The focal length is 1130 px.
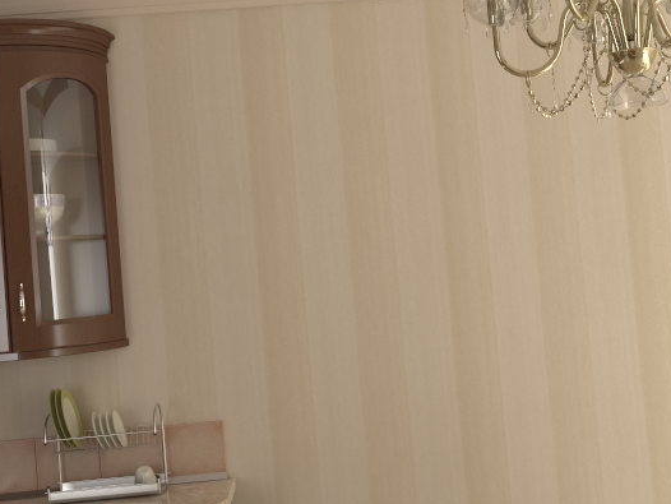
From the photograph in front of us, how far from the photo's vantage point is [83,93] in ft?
11.7

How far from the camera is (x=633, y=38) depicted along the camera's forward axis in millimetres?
1913

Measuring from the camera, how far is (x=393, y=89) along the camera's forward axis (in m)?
3.77

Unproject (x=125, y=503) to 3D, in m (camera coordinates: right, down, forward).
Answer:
(-0.63, 0.75, 3.45)

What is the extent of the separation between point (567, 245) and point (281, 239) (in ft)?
3.14

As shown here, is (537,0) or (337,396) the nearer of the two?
(537,0)

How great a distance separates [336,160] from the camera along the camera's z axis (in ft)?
12.3

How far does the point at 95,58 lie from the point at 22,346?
937 millimetres

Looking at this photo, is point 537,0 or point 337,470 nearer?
point 537,0

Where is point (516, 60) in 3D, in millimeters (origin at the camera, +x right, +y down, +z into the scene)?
(611, -647, 3788)

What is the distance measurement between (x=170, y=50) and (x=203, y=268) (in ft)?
2.40

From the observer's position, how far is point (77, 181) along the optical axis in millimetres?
3535

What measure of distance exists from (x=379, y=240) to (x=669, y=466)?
1231 millimetres

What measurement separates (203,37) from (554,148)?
1.23 m

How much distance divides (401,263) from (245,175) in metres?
0.59

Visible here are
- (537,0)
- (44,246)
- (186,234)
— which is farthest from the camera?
(186,234)

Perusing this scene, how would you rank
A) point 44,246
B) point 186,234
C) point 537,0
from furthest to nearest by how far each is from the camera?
point 186,234, point 44,246, point 537,0

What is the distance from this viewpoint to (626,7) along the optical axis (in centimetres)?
189

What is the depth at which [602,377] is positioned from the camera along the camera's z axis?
3.78 metres

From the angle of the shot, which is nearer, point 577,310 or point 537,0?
point 537,0

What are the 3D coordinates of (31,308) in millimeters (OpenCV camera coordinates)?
(-909, 167, 3429)

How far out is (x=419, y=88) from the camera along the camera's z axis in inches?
149

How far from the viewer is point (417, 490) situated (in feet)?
12.3
